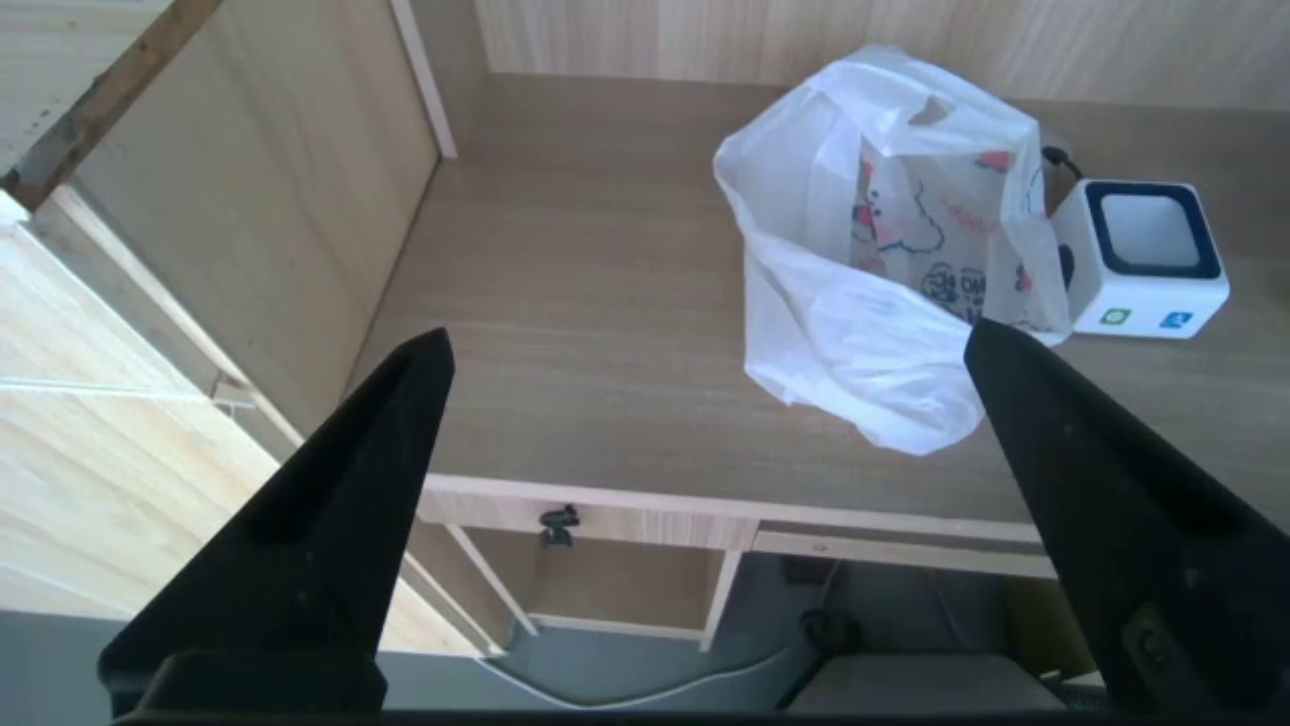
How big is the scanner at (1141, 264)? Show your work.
Actual size ≈ 11.9 cm
Edges: (1138, 335), (1145, 182)
Size in the image = √((1145 - 1138)² + (335 - 182)²) = 153 px
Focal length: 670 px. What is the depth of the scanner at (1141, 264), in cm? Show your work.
Depth = focal length × actual size / size in the image = 670 × 11.9 / 153 = 52.1 cm
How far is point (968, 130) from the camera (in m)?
0.535
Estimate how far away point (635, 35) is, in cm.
65.5
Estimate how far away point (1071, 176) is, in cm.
61.3
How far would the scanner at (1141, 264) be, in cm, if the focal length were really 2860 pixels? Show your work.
Depth = focal length × actual size / size in the image = 2860 × 11.9 / 153 = 222.4 cm
